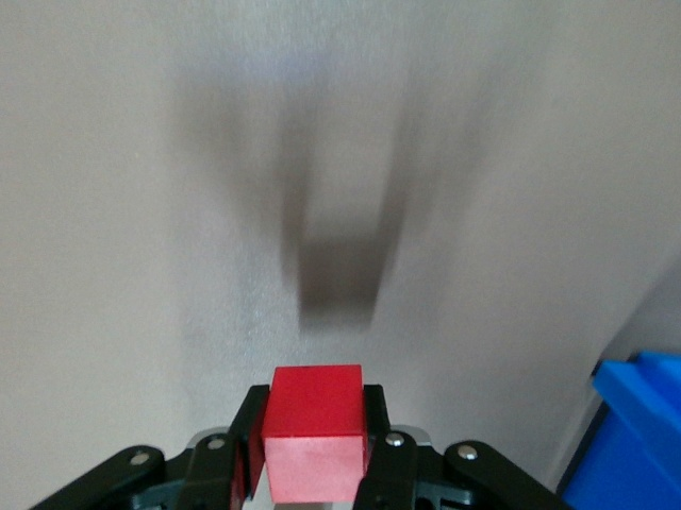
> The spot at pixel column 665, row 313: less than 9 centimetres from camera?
No.
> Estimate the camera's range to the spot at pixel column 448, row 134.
17.2 centimetres.
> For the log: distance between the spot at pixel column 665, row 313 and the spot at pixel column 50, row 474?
35.6 centimetres.
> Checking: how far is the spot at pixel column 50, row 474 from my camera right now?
24.0 centimetres.
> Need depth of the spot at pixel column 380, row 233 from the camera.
18.8 centimetres.
